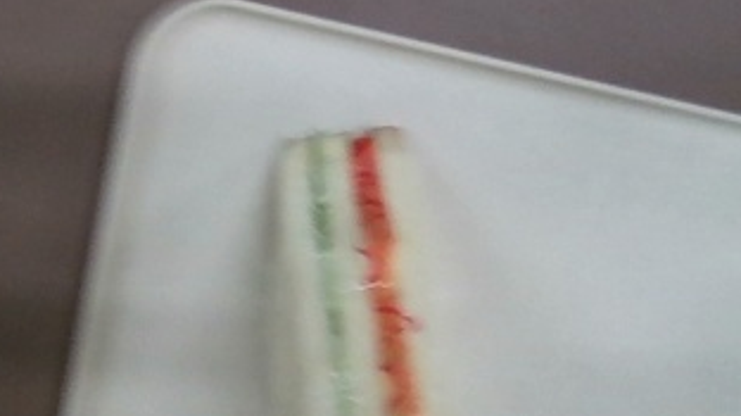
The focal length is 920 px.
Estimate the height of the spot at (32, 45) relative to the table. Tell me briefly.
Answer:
Its height is 0.000 meters.
